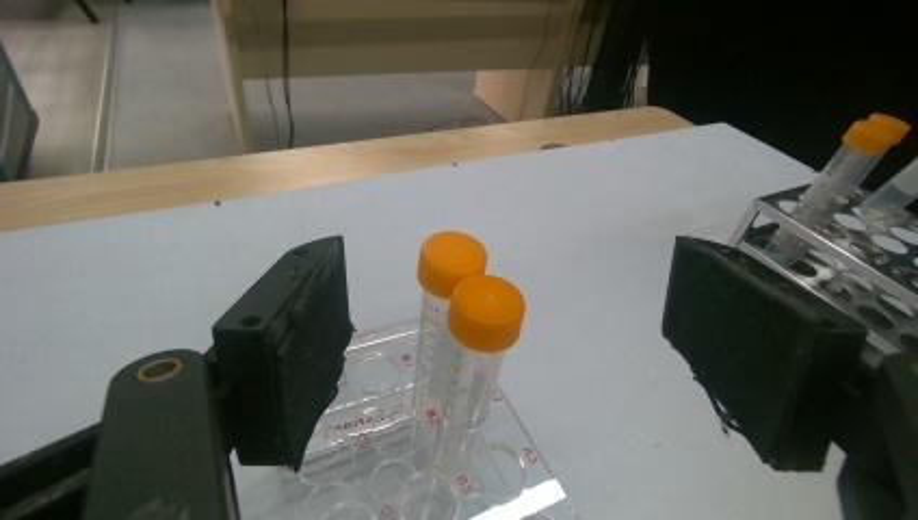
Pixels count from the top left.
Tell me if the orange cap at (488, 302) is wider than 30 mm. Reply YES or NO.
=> NO.
